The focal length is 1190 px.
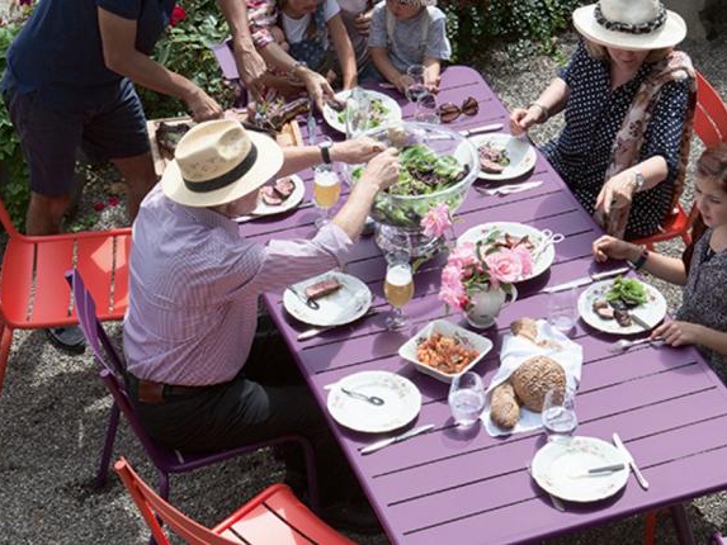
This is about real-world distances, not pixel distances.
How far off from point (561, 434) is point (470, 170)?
1.38 m

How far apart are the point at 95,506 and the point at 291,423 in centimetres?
121

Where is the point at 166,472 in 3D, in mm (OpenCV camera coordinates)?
(-780, 793, 4740)

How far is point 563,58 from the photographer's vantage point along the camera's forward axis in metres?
8.34

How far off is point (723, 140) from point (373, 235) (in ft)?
6.01

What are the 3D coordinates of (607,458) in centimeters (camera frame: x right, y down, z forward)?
(81, 62, 397)

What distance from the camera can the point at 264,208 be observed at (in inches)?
205

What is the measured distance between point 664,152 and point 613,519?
6.80 ft

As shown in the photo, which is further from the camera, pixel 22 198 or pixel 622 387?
pixel 22 198

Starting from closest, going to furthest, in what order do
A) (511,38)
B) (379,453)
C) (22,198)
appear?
(379,453) < (22,198) < (511,38)

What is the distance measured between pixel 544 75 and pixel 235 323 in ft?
14.1

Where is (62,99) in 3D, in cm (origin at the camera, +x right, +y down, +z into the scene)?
(-143, -83, 569)

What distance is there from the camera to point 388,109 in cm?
575

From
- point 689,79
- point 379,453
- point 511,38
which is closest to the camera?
point 379,453

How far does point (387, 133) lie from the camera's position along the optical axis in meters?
5.23

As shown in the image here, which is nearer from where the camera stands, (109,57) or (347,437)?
(347,437)

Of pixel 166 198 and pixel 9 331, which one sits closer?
pixel 166 198

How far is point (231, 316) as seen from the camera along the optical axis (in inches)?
179

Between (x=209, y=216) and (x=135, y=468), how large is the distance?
175 cm

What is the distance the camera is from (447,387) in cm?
430

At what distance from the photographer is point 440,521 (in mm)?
3837

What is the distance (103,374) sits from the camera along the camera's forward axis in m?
4.43

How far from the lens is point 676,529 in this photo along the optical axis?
15.0 feet
